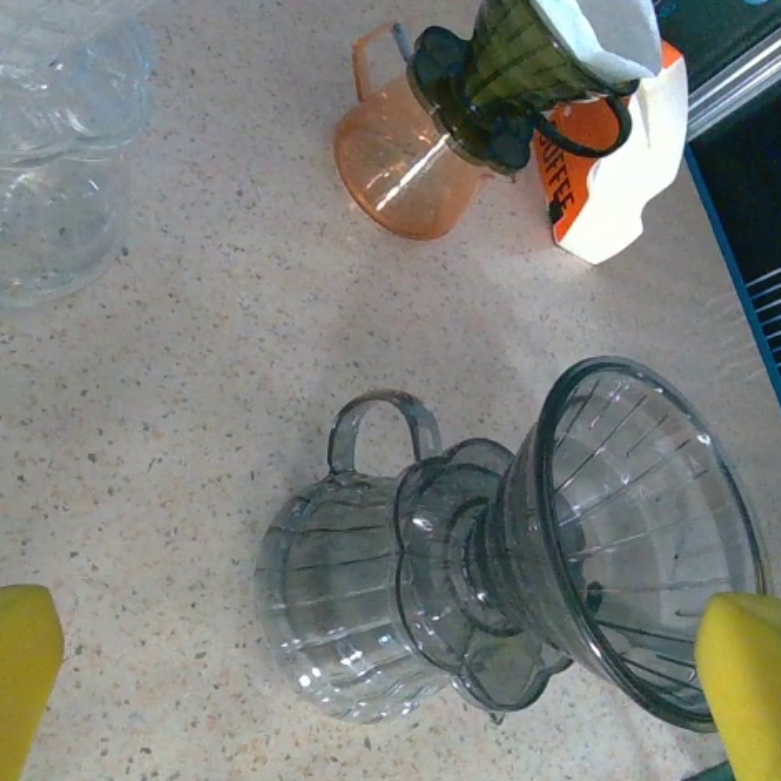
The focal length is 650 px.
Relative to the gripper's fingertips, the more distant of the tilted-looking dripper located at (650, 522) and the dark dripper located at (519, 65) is the dark dripper.
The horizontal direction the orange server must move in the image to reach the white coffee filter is right.
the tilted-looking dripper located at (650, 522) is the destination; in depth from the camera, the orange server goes closer
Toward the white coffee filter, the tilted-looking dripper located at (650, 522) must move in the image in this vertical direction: up.
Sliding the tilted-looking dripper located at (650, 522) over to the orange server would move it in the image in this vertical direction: up.
